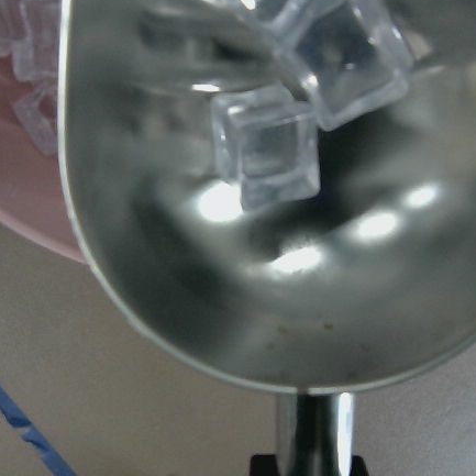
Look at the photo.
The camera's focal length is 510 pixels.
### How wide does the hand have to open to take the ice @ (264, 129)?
2.3 centimeters

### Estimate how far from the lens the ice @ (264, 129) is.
11.1 centimeters

